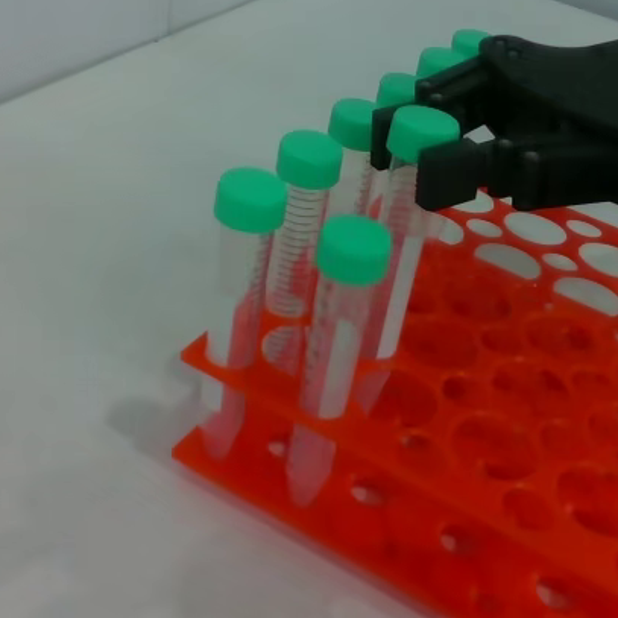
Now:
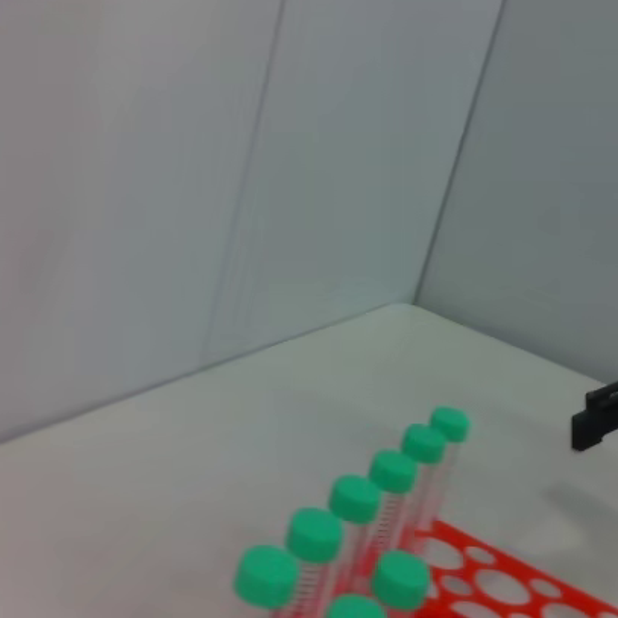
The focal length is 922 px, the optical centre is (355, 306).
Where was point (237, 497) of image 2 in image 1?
[222, 156]
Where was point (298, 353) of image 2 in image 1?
[278, 6]
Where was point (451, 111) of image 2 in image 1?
out of view
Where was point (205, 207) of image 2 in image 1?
out of view
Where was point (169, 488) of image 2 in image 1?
[145, 149]
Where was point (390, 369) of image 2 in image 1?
[384, 20]
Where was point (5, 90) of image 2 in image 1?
out of view
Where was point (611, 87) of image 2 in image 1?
out of view
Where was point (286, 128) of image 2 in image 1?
out of view
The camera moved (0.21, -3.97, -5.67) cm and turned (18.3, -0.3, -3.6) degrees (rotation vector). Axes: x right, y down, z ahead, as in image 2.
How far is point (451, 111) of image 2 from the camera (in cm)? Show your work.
Same point in image 1: out of view, so can't triangulate
Estimated depth ≈ 97.0 cm
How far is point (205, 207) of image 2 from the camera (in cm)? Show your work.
Same point in image 1: out of view, so can't triangulate
Estimated depth ≈ 65.5 cm
